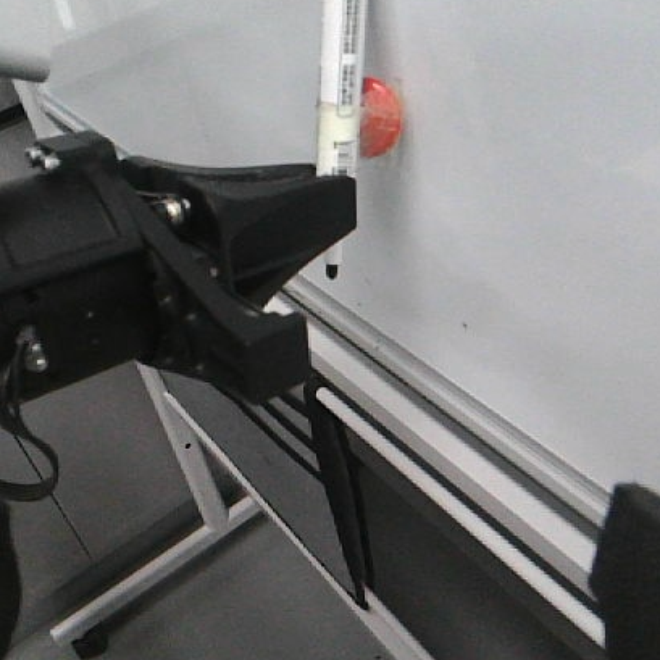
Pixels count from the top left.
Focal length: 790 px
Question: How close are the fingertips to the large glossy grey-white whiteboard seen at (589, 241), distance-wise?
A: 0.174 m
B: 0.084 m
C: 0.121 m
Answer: A

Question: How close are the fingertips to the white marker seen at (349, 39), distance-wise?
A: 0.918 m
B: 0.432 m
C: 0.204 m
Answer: C

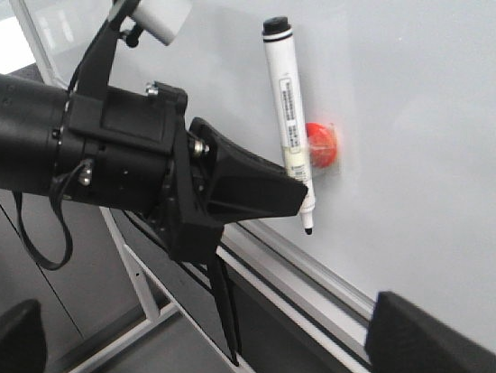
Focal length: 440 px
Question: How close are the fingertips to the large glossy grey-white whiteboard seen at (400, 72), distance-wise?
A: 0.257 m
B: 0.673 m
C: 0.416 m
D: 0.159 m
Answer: D

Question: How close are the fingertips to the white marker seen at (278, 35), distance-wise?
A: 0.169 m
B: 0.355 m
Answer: A

